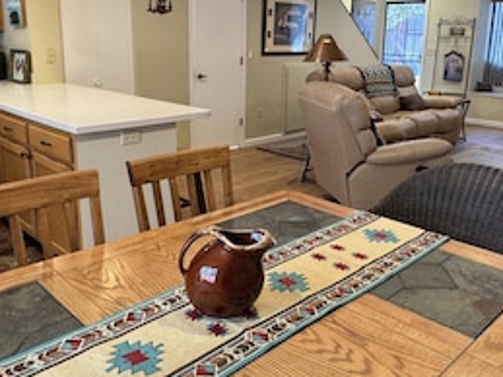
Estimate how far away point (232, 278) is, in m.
1.047
